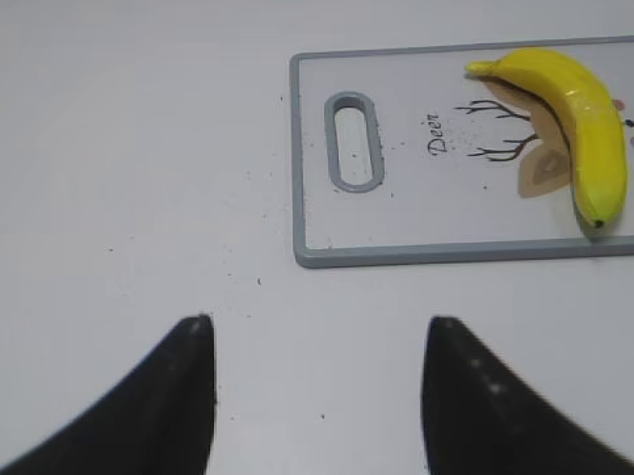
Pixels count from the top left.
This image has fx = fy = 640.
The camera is 35.0 cm above the tabletop.
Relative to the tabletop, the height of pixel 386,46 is 0.0 cm.
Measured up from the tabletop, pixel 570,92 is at 3.6 cm.
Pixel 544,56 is 3.5 cm above the tabletop.
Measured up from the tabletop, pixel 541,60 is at 3.4 cm.
